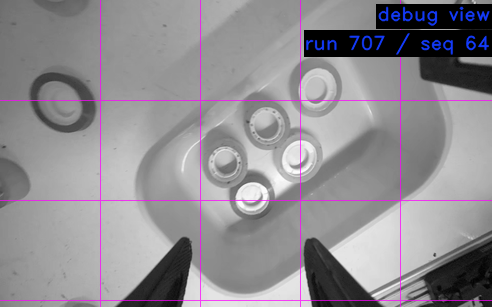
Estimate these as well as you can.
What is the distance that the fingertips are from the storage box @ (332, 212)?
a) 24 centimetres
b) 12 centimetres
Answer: b
